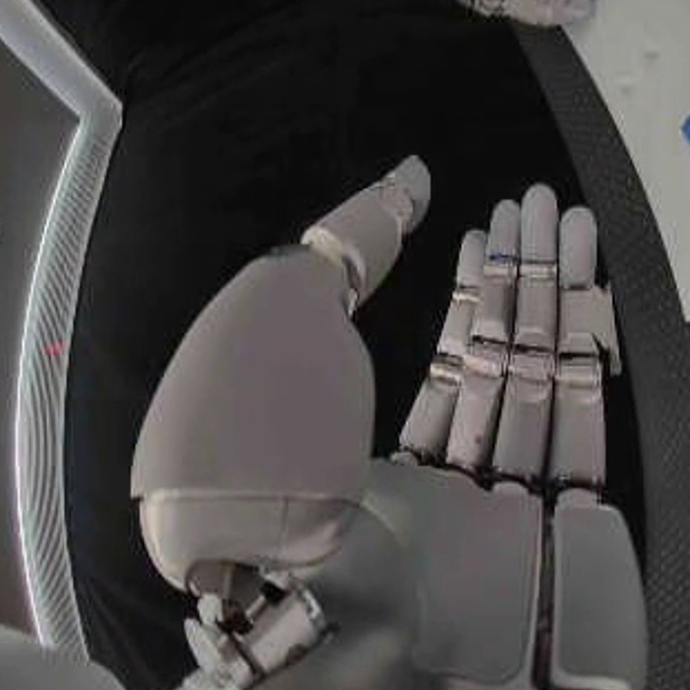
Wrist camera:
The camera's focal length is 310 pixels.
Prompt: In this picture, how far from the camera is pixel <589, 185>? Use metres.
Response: 0.249 m

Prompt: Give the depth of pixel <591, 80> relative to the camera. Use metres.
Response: 0.185 m

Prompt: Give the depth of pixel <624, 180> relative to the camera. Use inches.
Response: 7.2 in

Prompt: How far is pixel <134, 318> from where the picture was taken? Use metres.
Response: 0.852 m

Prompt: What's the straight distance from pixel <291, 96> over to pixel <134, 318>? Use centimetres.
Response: 77.8 cm

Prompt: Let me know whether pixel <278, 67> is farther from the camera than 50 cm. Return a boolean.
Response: true

